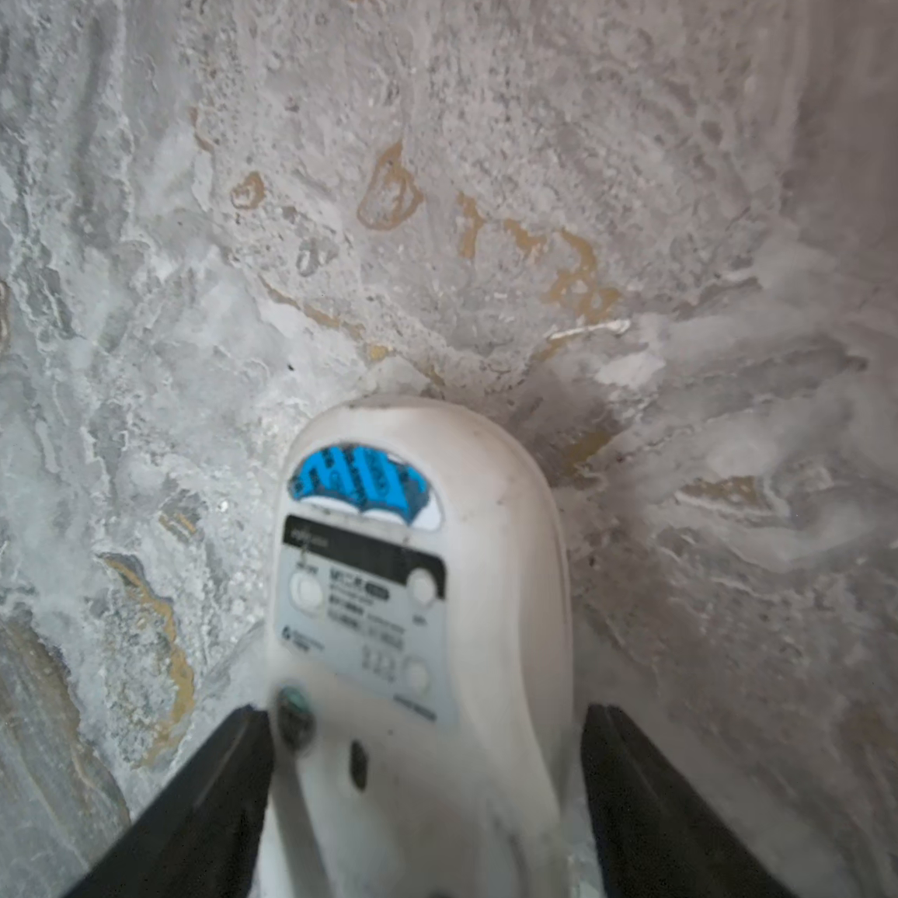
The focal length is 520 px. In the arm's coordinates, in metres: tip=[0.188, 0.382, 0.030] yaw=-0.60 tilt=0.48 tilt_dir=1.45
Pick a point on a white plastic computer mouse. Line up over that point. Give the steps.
White plastic computer mouse: at (425, 607)
Going straight down, the gripper lands at: (434, 733)
Error right in the image ≈ 0.003 m
Error up in the image ≈ 0.029 m
Image right, in the arm's axes = (cos(yaw), sin(yaw)) = (cos(-0.60), sin(-0.60)) = (0.825, -0.565)
Image up, in the arm's axes = (-sin(yaw), cos(yaw)) = (0.565, 0.825)
Move = error right · image right + error up · image up = 0.003 · (0.825, -0.565) + 0.029 · (0.565, 0.825) = (0.019, 0.022) m
New position = tip + move = (0.188, 0.382) + (0.019, 0.022) = (0.207, 0.404) m
Distance to move = √(0.019² + 0.022²) = 0.029 m
Lined up to begin with (within 0.02 m)? 0.029 ≥ 0.02, so no
